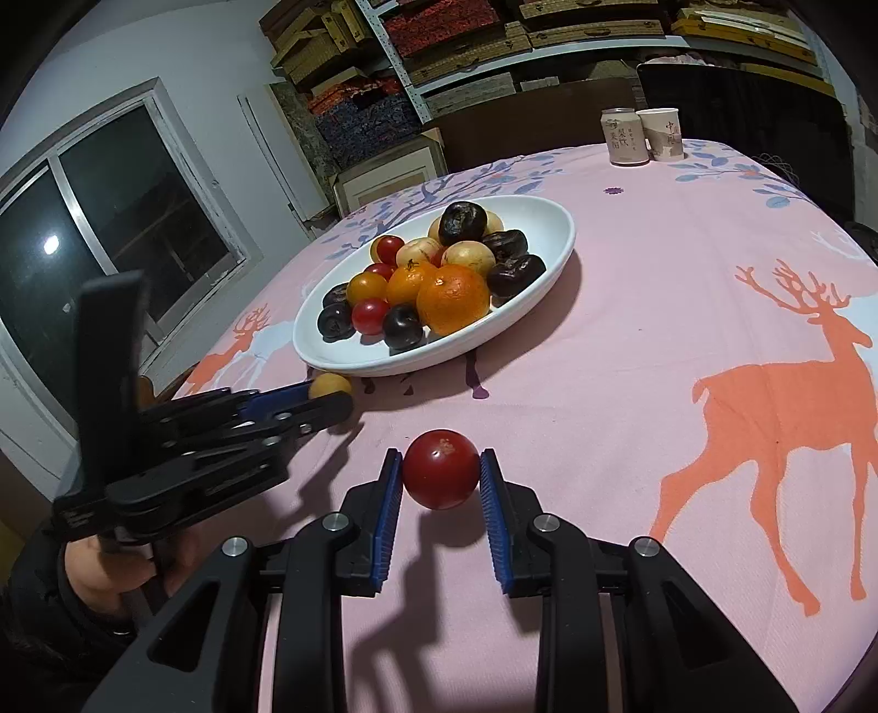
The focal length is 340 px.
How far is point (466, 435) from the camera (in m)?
0.175
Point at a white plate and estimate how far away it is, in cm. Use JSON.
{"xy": [550, 228], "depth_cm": 25.5}
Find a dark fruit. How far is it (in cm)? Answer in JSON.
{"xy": [465, 221], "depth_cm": 26.3}
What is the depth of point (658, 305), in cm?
18.0
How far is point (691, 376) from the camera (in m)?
0.138
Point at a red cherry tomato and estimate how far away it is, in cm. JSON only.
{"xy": [367, 318], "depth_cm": 24.9}
